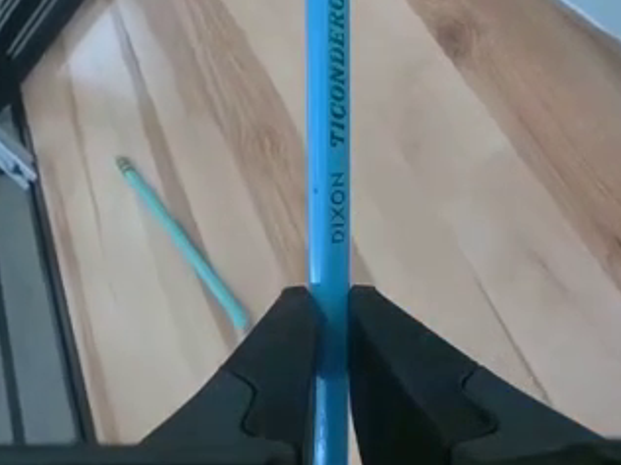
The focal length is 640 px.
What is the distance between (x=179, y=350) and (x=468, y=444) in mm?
337

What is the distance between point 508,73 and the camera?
0.282m

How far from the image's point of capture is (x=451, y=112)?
296 mm

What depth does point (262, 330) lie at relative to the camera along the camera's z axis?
87 millimetres

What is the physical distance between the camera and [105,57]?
0.485 metres

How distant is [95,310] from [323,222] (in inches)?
14.72

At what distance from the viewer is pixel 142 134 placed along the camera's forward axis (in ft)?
1.438

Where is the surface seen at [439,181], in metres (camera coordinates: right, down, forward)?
(0.058, -0.024, 0.295)

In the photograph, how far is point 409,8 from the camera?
31.8 cm

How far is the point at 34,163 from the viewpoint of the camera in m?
0.526

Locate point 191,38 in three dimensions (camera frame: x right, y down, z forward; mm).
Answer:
(-81, -131, 421)

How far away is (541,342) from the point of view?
0.257 metres

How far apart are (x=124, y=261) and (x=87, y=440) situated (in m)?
0.121

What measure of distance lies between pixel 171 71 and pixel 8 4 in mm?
242

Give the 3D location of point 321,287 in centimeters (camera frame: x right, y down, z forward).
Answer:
(0.2, 0.9, 10.3)

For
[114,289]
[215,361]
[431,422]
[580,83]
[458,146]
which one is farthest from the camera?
[114,289]

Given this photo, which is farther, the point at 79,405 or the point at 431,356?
the point at 79,405

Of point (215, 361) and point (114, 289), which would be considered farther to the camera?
point (114, 289)

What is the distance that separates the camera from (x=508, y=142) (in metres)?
0.278

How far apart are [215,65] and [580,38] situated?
0.222m

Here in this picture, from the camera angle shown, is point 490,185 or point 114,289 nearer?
point 490,185

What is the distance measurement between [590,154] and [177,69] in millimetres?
274

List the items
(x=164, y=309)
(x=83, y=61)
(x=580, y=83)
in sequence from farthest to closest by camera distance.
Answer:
1. (x=83, y=61)
2. (x=164, y=309)
3. (x=580, y=83)
